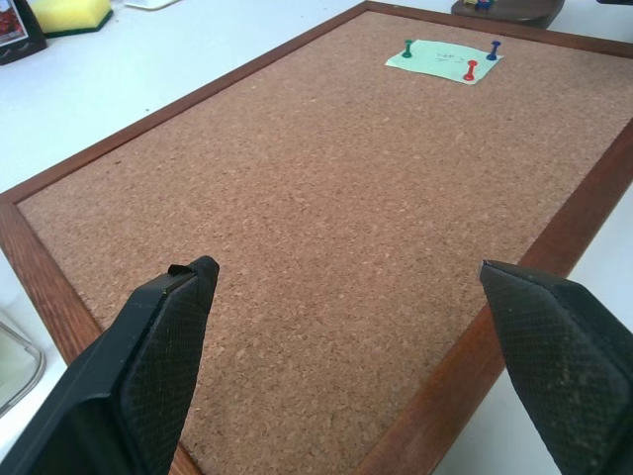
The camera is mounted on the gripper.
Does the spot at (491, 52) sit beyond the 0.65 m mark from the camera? No.
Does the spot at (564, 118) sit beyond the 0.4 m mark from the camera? No.
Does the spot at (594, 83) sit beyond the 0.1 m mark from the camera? Yes.
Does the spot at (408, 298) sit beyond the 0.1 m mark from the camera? Yes.
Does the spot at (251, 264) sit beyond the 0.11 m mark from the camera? Yes.
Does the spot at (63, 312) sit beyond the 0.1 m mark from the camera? Yes.
